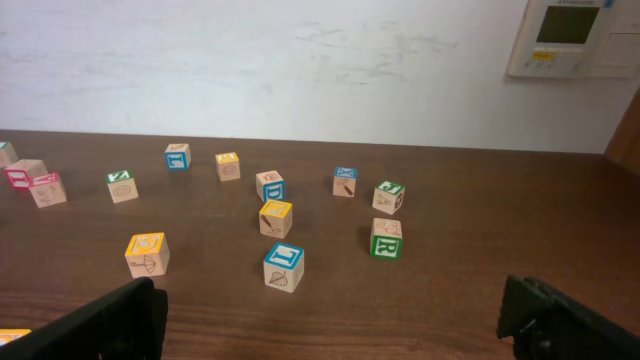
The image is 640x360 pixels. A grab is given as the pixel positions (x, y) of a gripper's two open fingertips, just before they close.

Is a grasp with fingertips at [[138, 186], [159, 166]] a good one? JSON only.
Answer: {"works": false, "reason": "finger_hits_object"}

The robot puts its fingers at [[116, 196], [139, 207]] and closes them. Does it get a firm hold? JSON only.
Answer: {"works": false, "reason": "finger_hits_object"}

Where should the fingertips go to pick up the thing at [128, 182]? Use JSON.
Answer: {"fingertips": [[96, 191], [151, 193]]}

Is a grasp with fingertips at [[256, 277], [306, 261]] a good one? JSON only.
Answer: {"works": true}

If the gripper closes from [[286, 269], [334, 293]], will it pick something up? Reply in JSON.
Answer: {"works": false, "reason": "finger_hits_object"}

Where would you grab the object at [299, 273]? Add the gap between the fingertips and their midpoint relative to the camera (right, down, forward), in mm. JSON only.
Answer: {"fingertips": [[261, 265], [310, 282]], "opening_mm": 54, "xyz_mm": [-31, 93, 319]}

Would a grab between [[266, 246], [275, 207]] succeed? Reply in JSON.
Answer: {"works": true}

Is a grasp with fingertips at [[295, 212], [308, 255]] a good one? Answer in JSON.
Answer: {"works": false, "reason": "slips"}

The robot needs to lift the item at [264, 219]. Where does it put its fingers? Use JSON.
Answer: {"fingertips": [[256, 220], [298, 230]]}

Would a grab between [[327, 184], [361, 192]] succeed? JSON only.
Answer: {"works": true}

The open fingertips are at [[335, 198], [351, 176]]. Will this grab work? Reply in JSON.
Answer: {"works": true}

